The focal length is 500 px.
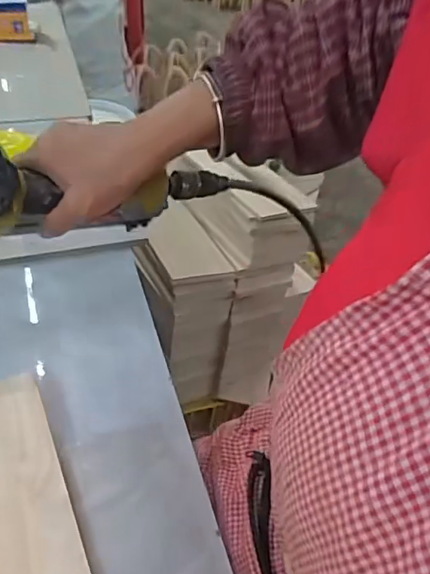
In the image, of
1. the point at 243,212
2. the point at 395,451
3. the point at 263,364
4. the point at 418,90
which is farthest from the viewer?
the point at 263,364

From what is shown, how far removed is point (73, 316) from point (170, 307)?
244mm

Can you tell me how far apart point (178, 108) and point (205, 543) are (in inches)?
12.38

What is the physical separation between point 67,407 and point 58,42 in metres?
0.899

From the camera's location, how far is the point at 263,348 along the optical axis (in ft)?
3.031

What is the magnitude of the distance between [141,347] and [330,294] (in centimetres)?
25.9

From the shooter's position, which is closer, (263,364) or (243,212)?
(243,212)

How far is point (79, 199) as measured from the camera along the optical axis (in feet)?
1.331

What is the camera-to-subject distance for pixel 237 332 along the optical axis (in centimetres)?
87.3

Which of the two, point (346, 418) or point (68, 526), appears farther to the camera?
point (68, 526)

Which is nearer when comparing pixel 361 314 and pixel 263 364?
pixel 361 314

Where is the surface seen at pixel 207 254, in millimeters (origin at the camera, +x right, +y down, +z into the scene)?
(-17, -32, 758)

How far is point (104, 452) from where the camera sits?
1.251 feet

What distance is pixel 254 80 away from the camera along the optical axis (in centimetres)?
38.1

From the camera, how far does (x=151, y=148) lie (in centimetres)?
39.9

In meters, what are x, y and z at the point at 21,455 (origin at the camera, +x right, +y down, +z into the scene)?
(-0.114, 0.100, 0.266)

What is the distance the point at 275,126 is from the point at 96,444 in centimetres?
26.7

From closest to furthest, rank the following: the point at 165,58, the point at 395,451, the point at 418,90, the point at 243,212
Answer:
the point at 395,451 → the point at 418,90 → the point at 243,212 → the point at 165,58

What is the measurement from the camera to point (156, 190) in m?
0.456

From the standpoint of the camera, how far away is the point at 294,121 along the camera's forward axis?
0.388 meters

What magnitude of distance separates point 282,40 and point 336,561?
320 mm

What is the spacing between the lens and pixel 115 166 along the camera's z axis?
40.1 cm

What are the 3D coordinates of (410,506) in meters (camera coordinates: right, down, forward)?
(0.063, 0.073, 0.160)
